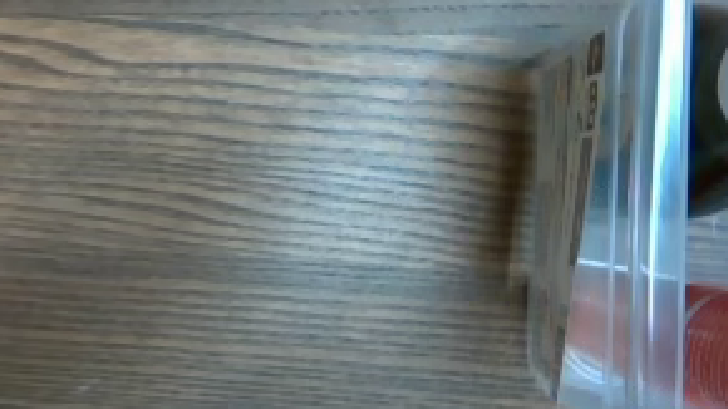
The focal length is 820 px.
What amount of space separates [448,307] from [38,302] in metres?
0.126

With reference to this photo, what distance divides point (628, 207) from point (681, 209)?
0.010 m

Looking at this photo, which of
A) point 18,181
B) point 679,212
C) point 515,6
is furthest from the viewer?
point 515,6

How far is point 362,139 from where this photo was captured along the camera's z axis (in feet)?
0.839

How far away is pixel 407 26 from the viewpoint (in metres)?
0.258

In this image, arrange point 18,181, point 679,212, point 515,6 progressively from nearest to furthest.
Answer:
point 679,212 < point 18,181 < point 515,6

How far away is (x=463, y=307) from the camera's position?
260 mm

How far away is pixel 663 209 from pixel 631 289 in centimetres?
1.7

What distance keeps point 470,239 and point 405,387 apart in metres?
0.049

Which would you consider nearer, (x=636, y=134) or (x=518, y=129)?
(x=636, y=134)

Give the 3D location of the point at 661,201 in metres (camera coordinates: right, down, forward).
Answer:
(0.055, -0.001, 0.165)

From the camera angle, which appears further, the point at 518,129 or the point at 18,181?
the point at 518,129

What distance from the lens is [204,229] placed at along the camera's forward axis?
248 mm

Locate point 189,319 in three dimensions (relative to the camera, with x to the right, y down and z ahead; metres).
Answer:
(-0.054, 0.035, 0.247)

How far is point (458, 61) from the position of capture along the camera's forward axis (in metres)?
0.260

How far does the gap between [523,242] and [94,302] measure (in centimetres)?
13.3

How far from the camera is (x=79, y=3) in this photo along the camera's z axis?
0.243 metres

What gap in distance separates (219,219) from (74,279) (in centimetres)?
4.9

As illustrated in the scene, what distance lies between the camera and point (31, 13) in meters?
0.241

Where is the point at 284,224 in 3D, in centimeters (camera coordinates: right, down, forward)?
(-2.5, 0.6, 25.2)

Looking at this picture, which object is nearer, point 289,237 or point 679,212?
point 679,212

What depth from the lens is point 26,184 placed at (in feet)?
0.789

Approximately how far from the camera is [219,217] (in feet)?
0.817
